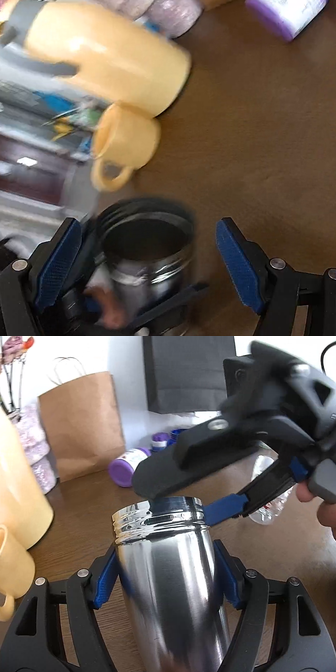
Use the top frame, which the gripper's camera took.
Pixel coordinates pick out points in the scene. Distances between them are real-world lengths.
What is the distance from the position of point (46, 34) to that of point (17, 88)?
2340mm

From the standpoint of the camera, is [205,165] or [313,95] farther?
[205,165]

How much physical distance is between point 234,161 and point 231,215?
5.4cm

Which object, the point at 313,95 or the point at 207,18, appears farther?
the point at 207,18

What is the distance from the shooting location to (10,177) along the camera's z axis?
9.385 ft

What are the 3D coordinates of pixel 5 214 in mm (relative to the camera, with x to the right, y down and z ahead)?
(-2561, 777, 2745)

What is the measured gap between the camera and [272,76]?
196mm

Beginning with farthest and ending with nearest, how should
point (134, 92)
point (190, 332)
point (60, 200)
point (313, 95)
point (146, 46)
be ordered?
point (60, 200) > point (134, 92) > point (146, 46) > point (190, 332) > point (313, 95)

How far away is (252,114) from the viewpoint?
0.683 ft

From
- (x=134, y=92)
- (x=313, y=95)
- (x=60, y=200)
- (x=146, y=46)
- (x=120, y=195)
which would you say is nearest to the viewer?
(x=313, y=95)

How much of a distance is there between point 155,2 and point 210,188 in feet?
1.09

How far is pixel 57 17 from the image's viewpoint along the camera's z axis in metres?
0.21

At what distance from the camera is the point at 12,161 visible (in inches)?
110.54

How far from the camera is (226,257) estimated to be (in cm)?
9.8

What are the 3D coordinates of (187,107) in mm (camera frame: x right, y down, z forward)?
(28, -85, 303)

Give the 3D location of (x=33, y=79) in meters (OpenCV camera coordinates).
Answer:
(-1.229, -0.815, 1.617)

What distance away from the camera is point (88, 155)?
2.91 metres

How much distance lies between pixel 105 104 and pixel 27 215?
2.55 metres

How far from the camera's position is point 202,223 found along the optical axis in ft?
0.74

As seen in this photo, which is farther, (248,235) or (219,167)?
(219,167)

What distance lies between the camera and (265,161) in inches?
7.29

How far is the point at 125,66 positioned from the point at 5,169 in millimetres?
3543
